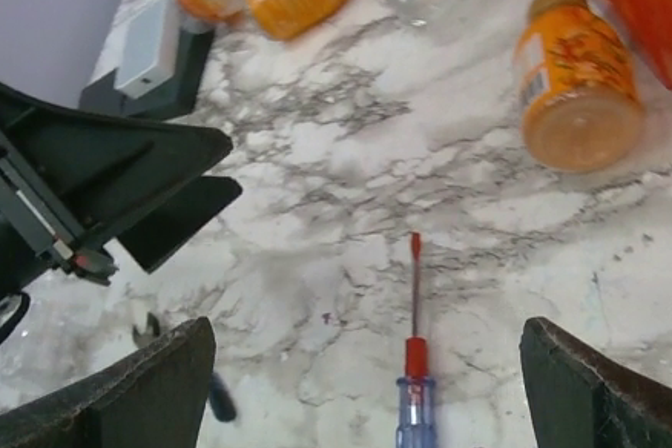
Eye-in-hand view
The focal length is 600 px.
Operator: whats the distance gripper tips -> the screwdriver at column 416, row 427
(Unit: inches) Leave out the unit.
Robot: 8.7
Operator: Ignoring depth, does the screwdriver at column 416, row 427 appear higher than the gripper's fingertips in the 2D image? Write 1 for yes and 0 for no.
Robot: 0
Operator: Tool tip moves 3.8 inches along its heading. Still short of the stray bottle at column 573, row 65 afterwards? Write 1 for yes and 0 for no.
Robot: 1
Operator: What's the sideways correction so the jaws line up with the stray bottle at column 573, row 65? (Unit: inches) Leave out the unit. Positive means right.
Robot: 4.1
